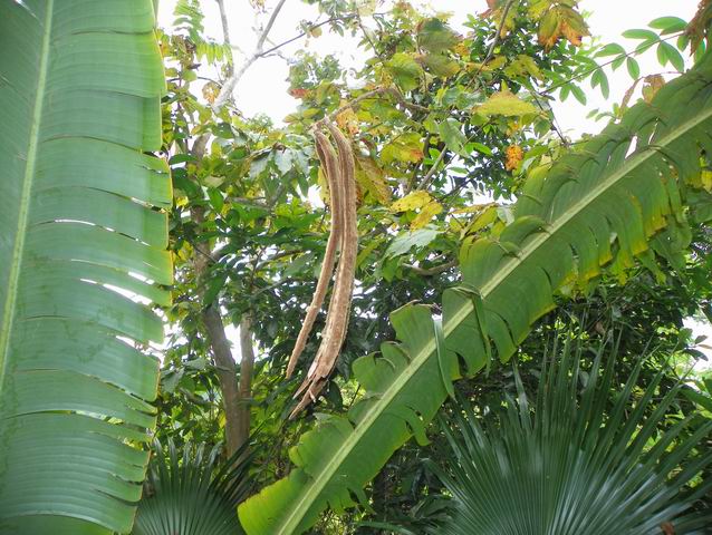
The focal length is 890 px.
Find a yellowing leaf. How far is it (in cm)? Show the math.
Position in the image: (506, 105)
Edges: (478, 106), (536, 108)
Size in the image = sqrt((536 - 478)^2 + (108 - 106)^2) = 58 px
Actual size ≈ 16.0 cm
Distance = focal length * actual size / size in the image = 890 * 16.0 / 58 = 245.5 cm
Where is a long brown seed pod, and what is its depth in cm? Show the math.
Position in the image: (339, 282)
Edges: (301, 409), (342, 133)
Size in the image = sqrt((342 - 301)^2 + (409 - 133)^2) = 279 px
Actual size ≈ 64.5 cm
Distance = focal length * actual size / size in the image = 890 * 64.5 / 279 = 205.8 cm
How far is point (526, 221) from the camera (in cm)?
228.2
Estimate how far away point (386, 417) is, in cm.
234.1
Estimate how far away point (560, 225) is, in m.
2.318
